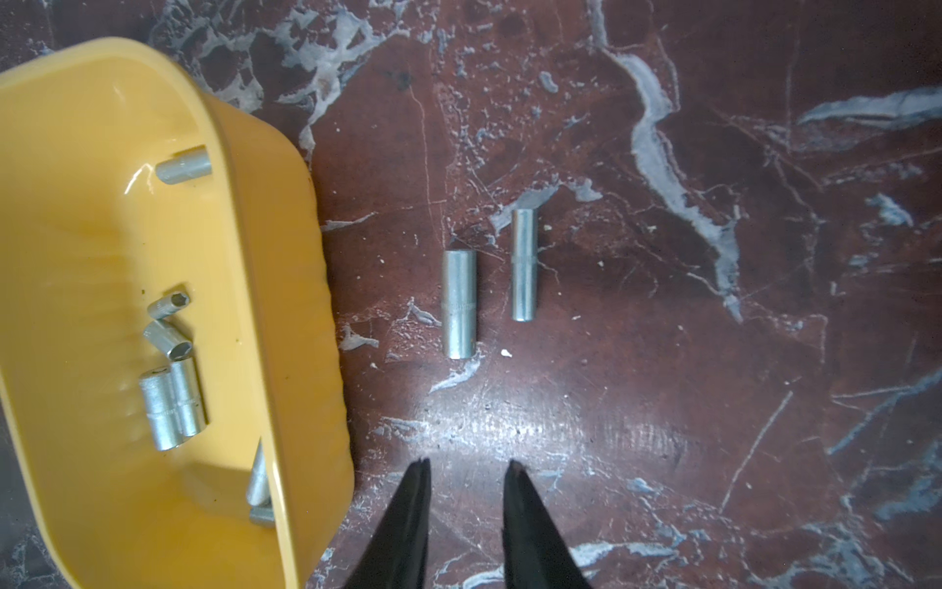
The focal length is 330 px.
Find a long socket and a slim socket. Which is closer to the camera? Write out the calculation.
Long socket: at (459, 262), depth ≈ 15.1 cm
Slim socket: at (155, 383), depth ≈ 20.6 cm
Depths: 15.1 < 20.6
Closer to the camera: long socket
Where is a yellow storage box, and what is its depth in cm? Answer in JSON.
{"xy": [106, 236], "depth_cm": 20.0}
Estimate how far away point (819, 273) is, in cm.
13.1
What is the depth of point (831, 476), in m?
0.140
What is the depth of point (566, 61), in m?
0.141
